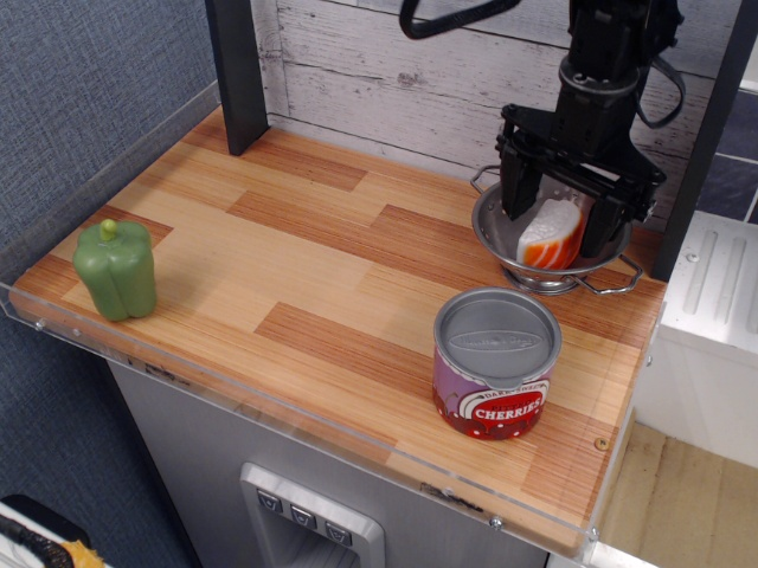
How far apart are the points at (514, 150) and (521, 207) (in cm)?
4.8
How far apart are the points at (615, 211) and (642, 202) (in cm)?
1.5
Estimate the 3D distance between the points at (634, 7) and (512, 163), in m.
0.112
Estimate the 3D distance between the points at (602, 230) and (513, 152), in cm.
6.9
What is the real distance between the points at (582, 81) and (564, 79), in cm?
0.9
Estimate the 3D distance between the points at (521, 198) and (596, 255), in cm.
5.9
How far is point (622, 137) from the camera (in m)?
0.408
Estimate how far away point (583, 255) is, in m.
0.432
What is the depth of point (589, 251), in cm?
42.7
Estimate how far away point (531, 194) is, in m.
0.461
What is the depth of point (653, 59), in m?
0.360
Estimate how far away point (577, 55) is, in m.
0.364
